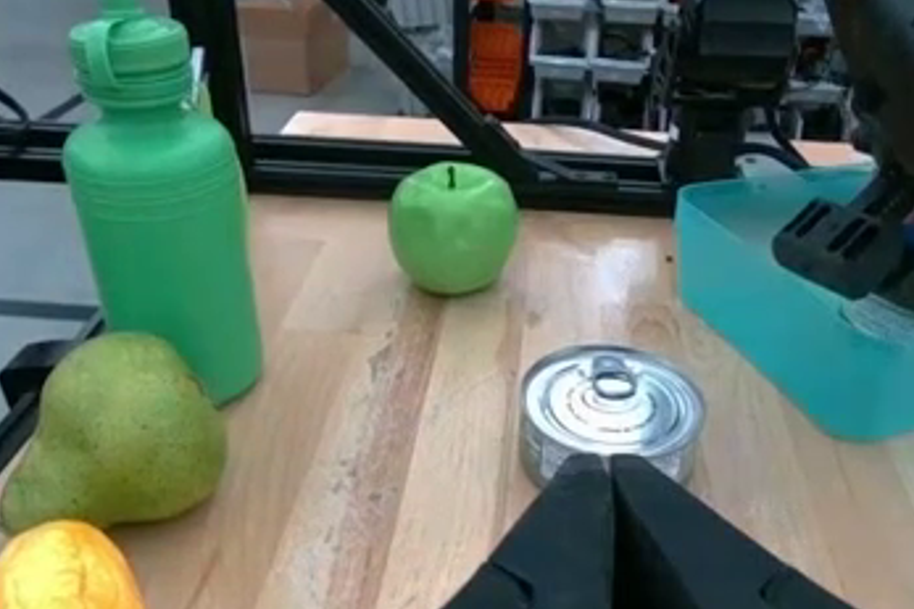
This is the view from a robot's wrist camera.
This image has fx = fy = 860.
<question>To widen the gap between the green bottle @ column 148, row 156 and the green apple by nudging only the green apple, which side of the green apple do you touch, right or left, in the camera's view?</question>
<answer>left</answer>
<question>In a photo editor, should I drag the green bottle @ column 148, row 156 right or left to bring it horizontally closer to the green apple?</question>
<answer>right</answer>
